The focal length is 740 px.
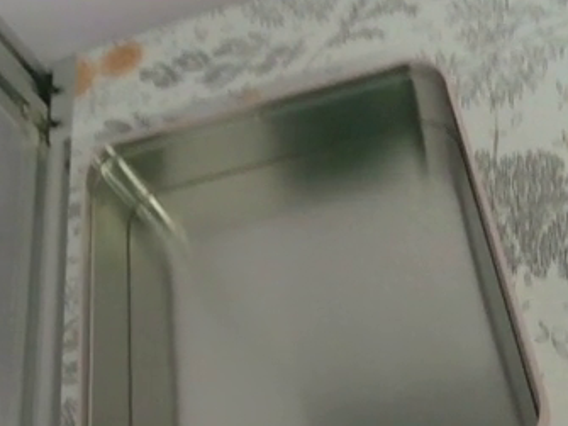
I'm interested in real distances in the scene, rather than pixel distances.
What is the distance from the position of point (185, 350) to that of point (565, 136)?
217mm

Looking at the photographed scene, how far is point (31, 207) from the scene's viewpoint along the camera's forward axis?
47.9 cm

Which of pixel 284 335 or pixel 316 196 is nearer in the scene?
pixel 284 335

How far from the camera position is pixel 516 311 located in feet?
0.949

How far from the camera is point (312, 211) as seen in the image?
0.389 meters

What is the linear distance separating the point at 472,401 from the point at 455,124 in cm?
12.3

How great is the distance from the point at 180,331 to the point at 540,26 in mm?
251

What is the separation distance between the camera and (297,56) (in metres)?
0.436

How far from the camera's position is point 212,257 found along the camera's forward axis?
39.5cm

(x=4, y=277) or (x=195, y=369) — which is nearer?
(x=195, y=369)

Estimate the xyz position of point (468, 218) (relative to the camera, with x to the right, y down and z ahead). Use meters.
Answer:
(0.089, 0.003, 0.358)

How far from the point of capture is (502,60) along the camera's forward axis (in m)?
0.394

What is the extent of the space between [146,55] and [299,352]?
0.746 ft

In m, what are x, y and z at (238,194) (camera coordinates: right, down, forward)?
(-0.025, -0.010, 0.402)

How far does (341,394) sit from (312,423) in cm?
1.9

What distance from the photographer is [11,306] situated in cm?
43.9

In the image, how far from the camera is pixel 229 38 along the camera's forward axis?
0.459m

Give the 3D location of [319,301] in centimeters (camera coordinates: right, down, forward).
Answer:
(1.7, 4.4, 36.4)

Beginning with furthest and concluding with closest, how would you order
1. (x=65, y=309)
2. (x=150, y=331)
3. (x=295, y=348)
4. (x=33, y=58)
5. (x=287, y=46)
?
(x=33, y=58)
(x=287, y=46)
(x=65, y=309)
(x=150, y=331)
(x=295, y=348)

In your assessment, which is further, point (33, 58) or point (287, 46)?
point (33, 58)

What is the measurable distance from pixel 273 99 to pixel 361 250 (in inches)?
3.42

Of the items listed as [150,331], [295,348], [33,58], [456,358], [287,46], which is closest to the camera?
[456,358]

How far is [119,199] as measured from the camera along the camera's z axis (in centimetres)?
39.2
